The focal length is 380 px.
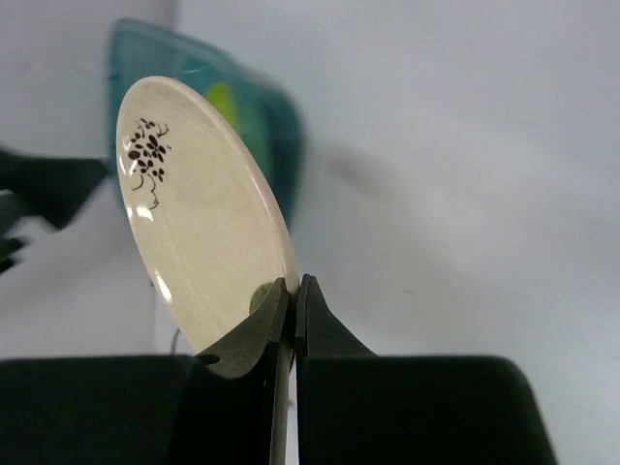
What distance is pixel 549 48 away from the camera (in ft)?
0.667

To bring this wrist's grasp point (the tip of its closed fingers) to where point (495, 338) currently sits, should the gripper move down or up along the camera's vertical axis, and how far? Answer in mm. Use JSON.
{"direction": "down", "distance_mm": 48}

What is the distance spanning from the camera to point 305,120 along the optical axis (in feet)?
1.182

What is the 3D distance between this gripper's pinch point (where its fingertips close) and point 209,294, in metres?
0.068

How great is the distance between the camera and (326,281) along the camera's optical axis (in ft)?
1.203

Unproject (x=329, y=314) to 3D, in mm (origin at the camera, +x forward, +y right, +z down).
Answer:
(102, 5, 21)

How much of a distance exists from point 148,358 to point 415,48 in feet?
0.930

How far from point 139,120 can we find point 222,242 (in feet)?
0.228

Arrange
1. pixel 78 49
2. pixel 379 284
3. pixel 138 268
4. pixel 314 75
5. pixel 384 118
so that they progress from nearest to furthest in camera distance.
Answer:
1. pixel 384 118
2. pixel 379 284
3. pixel 314 75
4. pixel 78 49
5. pixel 138 268

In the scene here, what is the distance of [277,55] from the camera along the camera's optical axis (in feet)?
1.246

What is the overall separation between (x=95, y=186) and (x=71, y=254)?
0.382 meters

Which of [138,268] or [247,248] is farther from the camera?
[138,268]

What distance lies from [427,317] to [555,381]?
88mm

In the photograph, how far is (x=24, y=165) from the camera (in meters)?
0.285

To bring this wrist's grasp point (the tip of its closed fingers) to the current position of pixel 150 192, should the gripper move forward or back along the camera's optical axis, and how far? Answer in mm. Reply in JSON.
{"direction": "forward", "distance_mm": 52}

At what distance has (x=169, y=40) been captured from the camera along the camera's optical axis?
0.377 meters

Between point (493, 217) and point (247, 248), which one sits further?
point (493, 217)

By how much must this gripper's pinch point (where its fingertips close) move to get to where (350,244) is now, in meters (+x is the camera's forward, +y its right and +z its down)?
(0.188, 0.039, -0.011)

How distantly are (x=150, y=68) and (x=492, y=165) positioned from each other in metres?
0.461

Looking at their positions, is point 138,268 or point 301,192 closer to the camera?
point 301,192

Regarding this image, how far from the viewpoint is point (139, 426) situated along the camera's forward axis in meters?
0.030

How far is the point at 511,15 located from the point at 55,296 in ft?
2.290

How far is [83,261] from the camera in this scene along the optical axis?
0.616 metres

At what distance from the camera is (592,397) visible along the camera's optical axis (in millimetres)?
209

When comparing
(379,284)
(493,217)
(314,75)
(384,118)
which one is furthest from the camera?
(314,75)

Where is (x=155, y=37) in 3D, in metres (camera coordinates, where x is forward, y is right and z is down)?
(0.401, -0.166, -0.210)

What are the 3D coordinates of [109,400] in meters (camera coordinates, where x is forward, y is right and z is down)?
(0.031, -0.017, 0.014)
